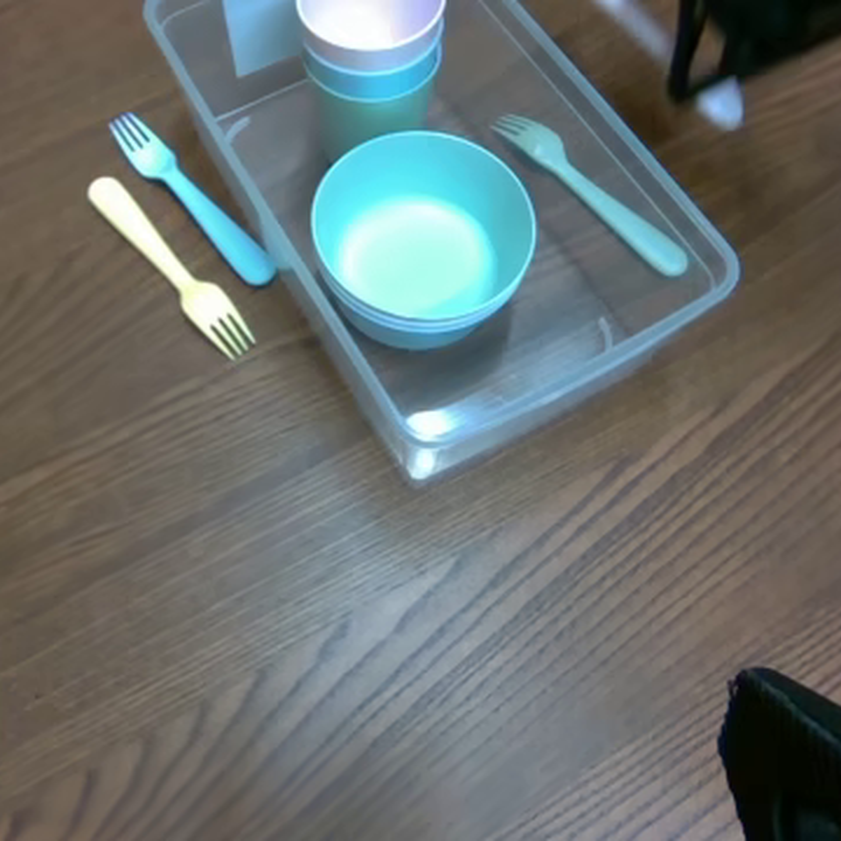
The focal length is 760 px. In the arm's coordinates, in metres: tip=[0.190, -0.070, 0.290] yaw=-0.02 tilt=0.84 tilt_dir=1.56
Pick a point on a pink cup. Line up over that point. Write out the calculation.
Pink cup: at (370, 36)
Going straight down, the gripper lands at: (354, 719)
Gap right in the picture: about 0.004 m
Gap up in the picture: about 0.319 m
Picture right, in the arm's axes = (cos(yaw), sin(yaw)) = (cos(-0.02), sin(-0.02)) = (1.000, -0.020)
Picture up, in the arm's axes = (-sin(yaw), cos(yaw)) = (0.020, 1.000)
Move = gap right * picture right + gap up * picture up = 0.004 * (1.000, -0.020) + 0.319 * (0.020, 1.000) = (0.010, 0.319) m
Target = tip + move = (0.190, -0.070) + (0.010, 0.319) = (0.200, 0.249) m
Length of the move = sqrt(0.010^2 + 0.319^2) = 0.319 m
Already lined up (within 0.02 m)? 0.319 >= 0.02, so no
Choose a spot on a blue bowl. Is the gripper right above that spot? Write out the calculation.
Blue bowl: at (424, 211)
Going straight down, the gripper lands at: (354, 719)
Gap right in the picture: about 0.038 m
Gap up in the picture: about 0.286 m
Picture right, in the arm's axes = (cos(yaw), sin(yaw)) = (cos(-0.02), sin(-0.02)) = (1.000, -0.020)
Picture up, in the arm's axes = (-sin(yaw), cos(yaw)) = (0.020, 1.000)
Move = gap right * picture right + gap up * picture up = 0.038 * (1.000, -0.020) + 0.286 * (0.020, 1.000) = (0.044, 0.285) m
Target = tip + move = (0.190, -0.070) + (0.044, 0.285) = (0.234, 0.215) m
Length of the move = sqrt(0.044^2 + 0.285^2) = 0.288 m
Lined up (within 0.02 m)? 0.288 >= 0.02, so no
